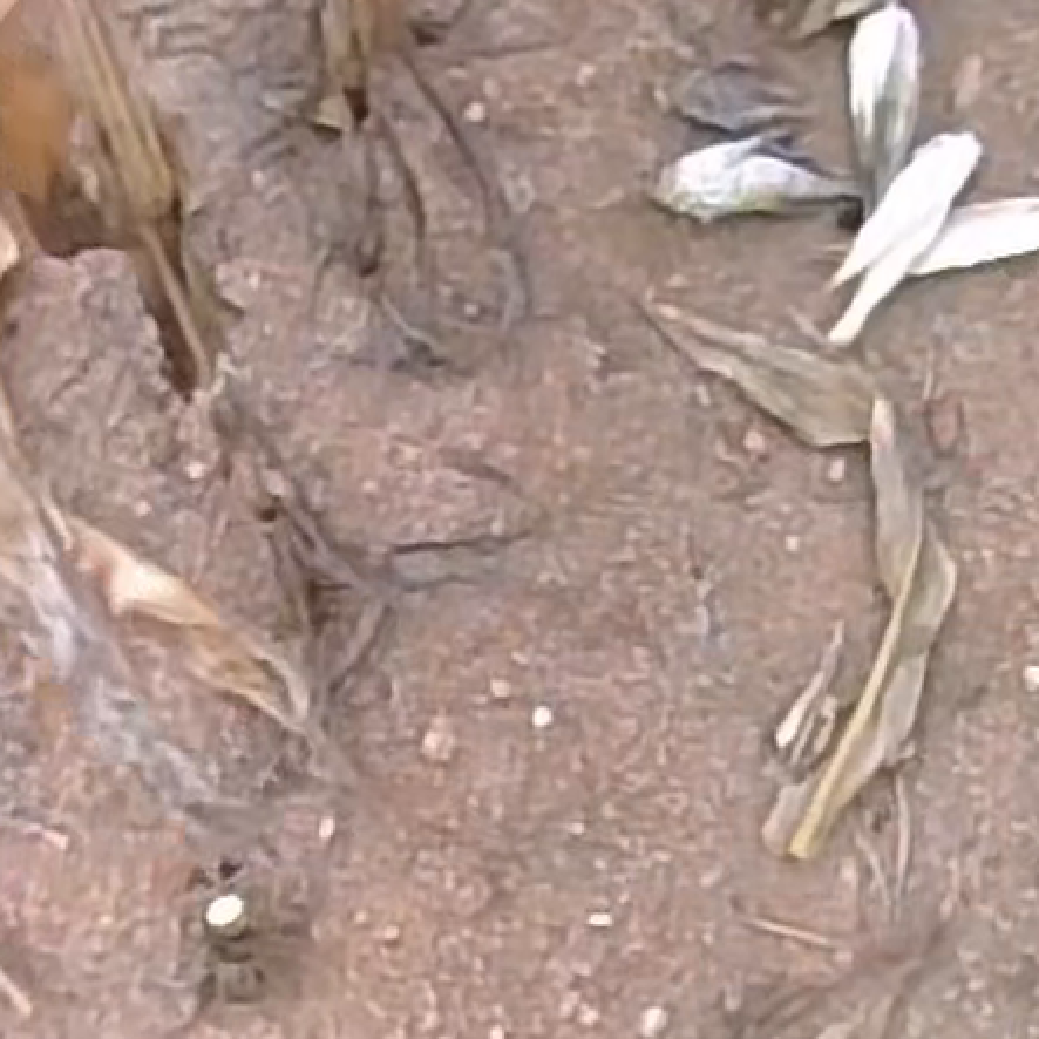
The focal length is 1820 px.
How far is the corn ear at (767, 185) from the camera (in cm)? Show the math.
Edge pixels: (653, 197), (847, 178)
True size ≈ 17.6 cm
Size in pixels = sqrt((847 - 653)^2 + (197 - 178)^2) = 195 px
Depth = focal length * true size / size in pixels = 1820 * 17.6 / 195 = 164.3 cm
